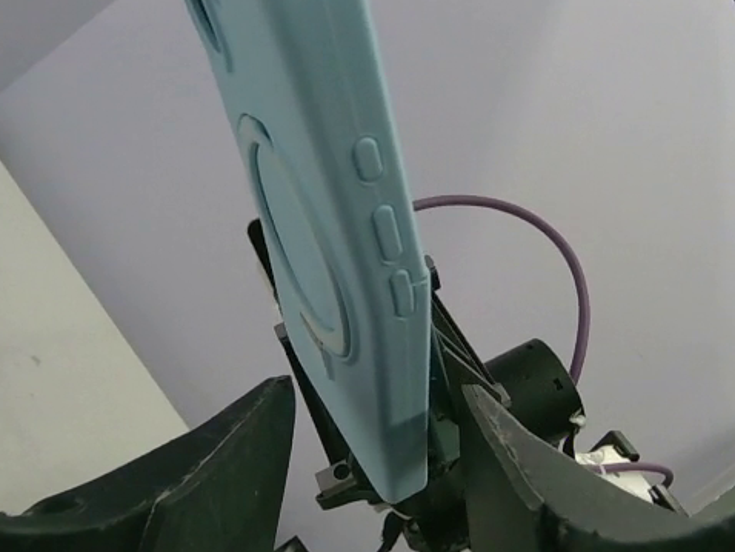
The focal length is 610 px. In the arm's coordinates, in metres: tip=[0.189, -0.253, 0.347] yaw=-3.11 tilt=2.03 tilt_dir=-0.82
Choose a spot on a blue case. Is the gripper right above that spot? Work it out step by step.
Blue case: at (279, 14)
Going straight down, the gripper lands at: (348, 412)
Error right in the image ≈ -0.050 m
Error up in the image ≈ -0.076 m (as if seen from straight overhead; perspective puts the point's pixel above the landing spot)
Image right, in the arm's axes = (cos(yaw), sin(yaw)) = (cos(-3.11), sin(-3.11)) = (-1.000, -0.032)
Image up, in the arm's axes = (-sin(yaw), cos(yaw)) = (0.032, -1.000)
Move = error right · image right + error up · image up = -0.050 · (-1.000, -0.032) + (-0.076) · (0.032, -1.000) = (0.048, 0.078) m
Goal = tip + move = (0.189, -0.253) + (0.048, 0.078) = (0.237, -0.175) m
Length of the move = √(0.048² + 0.078²) = 0.092 m
Lined up (within 0.02 m)? 0.092 ≥ 0.02, so no
